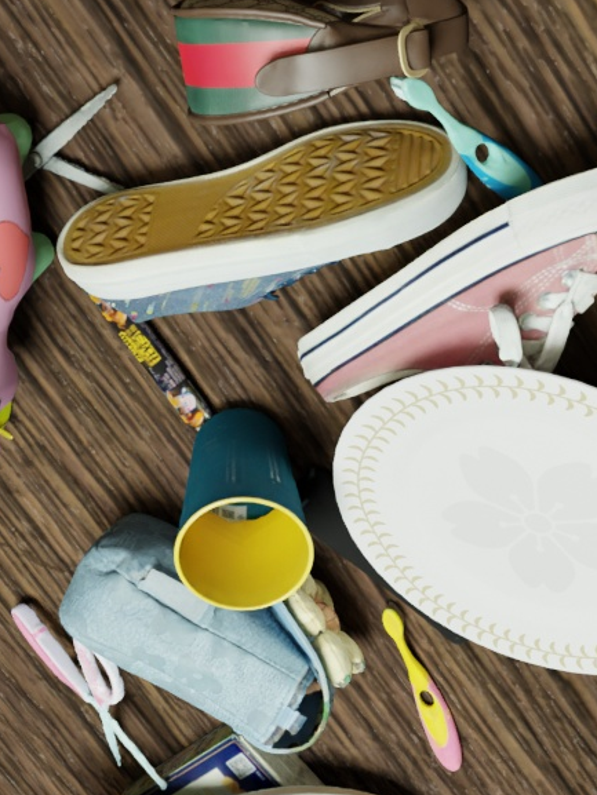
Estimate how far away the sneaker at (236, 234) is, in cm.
71.5
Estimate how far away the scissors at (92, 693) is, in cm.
88.8
